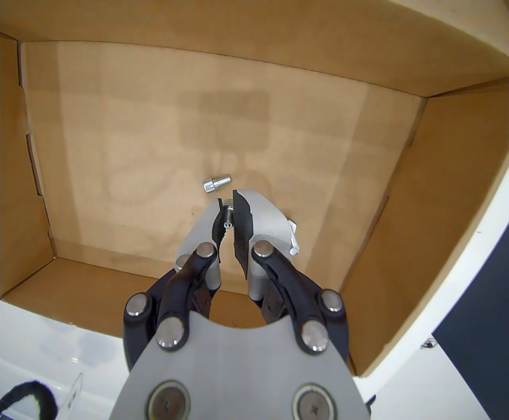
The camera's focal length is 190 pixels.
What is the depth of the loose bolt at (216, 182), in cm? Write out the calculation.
Real size ~ 2.2 cm
Opposite edges: (203, 187), (231, 178)
Apparent size = sqrt((231 - 203)**2 + (187 - 178)**2) = 29 px
Distance from the camera = focal length * real size / apparent size = 190 * 2.2 / 29 = 14.4 cm
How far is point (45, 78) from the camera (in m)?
0.133
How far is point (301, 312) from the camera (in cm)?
6.3
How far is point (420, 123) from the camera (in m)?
0.122
